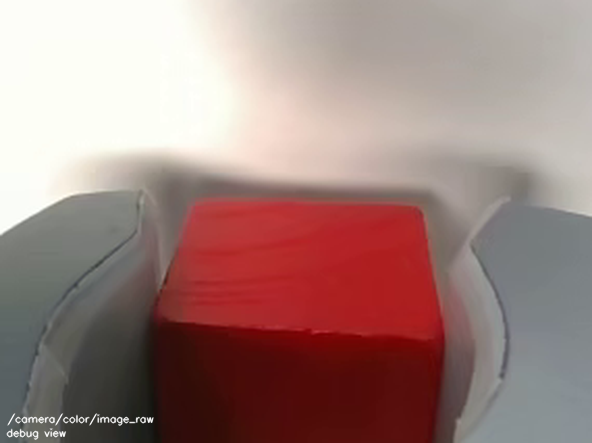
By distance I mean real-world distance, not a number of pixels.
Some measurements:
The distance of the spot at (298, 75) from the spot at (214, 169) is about 2.5 cm.
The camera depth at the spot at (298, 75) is 15.3 cm.
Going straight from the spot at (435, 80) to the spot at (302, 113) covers 2.4 cm.
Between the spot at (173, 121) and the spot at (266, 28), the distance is 2.5 cm.
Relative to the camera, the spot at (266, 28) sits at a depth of 14.9 cm.
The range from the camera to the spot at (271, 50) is 15.1 cm.
